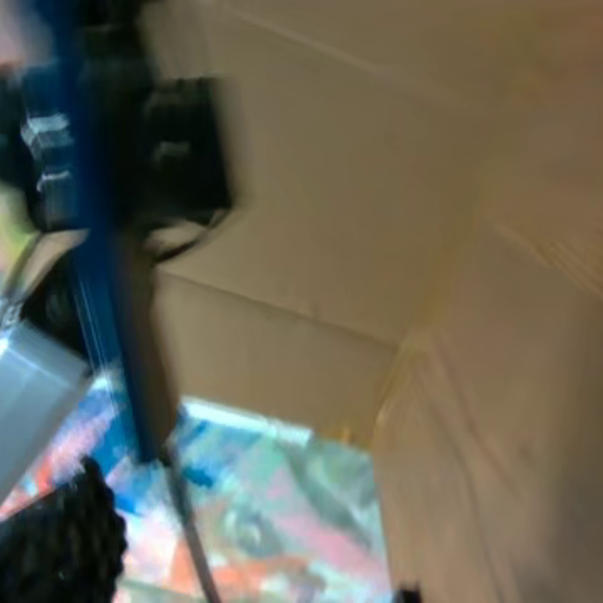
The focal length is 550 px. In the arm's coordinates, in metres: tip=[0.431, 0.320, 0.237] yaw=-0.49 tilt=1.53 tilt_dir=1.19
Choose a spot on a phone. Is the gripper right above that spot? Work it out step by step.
Phone: pixel (106, 218)
Going straight down, the gripper lands: right of the image
Error right in the image ≈ -0.017 m
Error up in the image ≈ 0.089 m
Image right, in the arm's axes = (cos(yaw), sin(yaw)) = (cos(-0.49), sin(-0.49)) = (0.882, -0.471)
Image up, in the arm's axes = (-sin(yaw), cos(yaw)) = (0.471, 0.882)
Move = error right × image right + error up × image up = -0.017 × (0.882, -0.471) + 0.089 × (0.471, 0.882) = (0.027, 0.087) m
New position = tip + move = (0.431, 0.320) + (0.027, 0.087) = (0.458, 0.407) m
Distance to move = √(0.027² + 0.087²) = 0.091 m
Lined up (within 0.02 m)? 0.091 ≥ 0.02, so no
